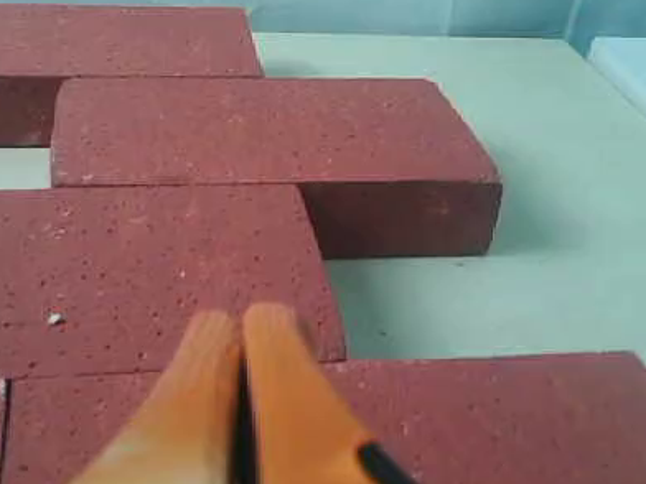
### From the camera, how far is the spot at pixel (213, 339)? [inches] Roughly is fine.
The spot at pixel (213, 339) sits about 4 inches away.

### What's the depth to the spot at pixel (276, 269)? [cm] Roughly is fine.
Estimated at 35 centimeters.

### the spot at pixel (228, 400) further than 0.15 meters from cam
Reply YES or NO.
NO

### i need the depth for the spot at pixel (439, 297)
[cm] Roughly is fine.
Depth: 43 centimeters.

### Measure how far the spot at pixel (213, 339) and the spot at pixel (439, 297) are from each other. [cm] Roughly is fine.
Around 33 centimeters, point to point.

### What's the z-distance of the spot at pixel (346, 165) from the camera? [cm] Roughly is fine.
Looks like 43 centimeters.

